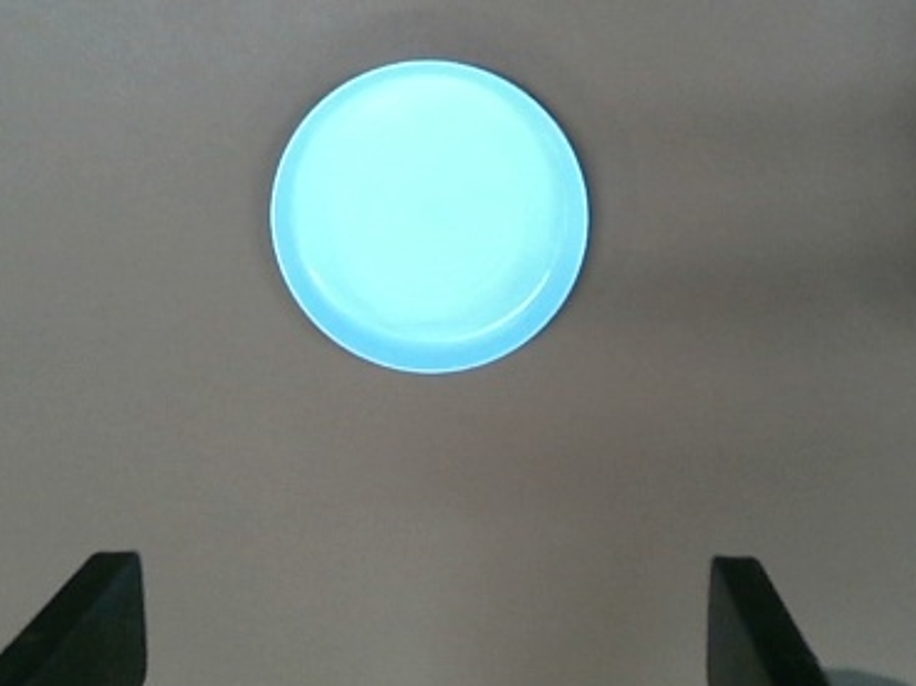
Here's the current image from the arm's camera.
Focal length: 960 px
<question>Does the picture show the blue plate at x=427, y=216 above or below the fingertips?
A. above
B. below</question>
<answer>A</answer>
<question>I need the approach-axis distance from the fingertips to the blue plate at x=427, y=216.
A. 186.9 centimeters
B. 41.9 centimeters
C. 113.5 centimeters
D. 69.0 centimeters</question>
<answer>B</answer>
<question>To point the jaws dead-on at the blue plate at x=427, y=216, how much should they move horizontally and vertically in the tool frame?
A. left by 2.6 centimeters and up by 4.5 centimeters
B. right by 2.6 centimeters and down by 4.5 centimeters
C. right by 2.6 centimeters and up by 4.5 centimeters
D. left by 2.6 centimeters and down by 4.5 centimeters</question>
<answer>A</answer>
